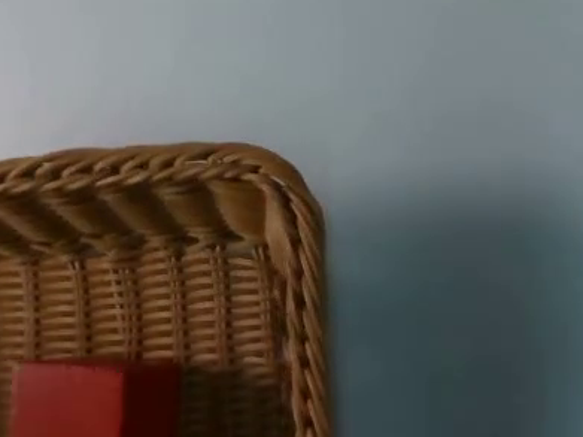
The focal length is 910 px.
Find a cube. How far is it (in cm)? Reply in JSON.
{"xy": [94, 424], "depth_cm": 36.1}
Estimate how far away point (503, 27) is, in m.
0.44
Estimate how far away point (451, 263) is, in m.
0.43
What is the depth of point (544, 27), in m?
0.44
